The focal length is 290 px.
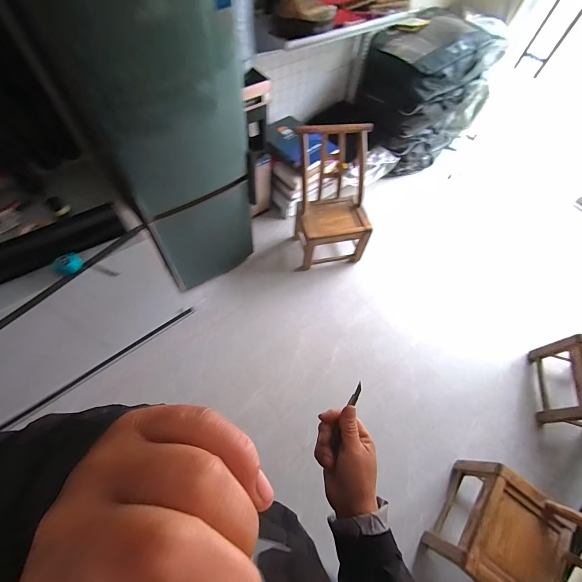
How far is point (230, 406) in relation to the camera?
1531mm

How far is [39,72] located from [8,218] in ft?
1.63

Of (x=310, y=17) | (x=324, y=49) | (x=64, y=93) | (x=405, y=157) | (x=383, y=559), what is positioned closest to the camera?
(x=383, y=559)

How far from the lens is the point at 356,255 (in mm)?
1896

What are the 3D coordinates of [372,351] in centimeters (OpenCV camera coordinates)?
(44.8, 33.2, 161.1)

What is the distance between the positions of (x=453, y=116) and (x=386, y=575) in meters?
2.72

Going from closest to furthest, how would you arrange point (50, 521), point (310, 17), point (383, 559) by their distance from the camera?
1. point (50, 521)
2. point (383, 559)
3. point (310, 17)

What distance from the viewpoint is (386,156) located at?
2.13m

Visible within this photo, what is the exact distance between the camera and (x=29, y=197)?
116.7 cm

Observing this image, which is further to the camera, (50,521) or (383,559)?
(383,559)

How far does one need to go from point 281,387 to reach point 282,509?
1209 mm

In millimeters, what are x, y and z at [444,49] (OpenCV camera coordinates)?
(914, -1434, 1742)

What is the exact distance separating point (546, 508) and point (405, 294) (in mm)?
1116

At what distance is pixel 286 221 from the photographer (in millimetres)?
2135

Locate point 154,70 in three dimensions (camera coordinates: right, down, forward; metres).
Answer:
(-0.729, -1.176, 1.568)

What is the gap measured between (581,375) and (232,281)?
188.3 centimetres

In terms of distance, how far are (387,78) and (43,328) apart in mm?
2296

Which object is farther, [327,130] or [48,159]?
[327,130]

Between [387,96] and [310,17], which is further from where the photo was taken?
[387,96]

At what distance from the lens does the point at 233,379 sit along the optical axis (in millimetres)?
1591

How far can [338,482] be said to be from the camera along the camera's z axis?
1.328 feet

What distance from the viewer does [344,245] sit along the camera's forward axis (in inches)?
74.08

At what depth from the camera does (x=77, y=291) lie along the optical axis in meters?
0.97
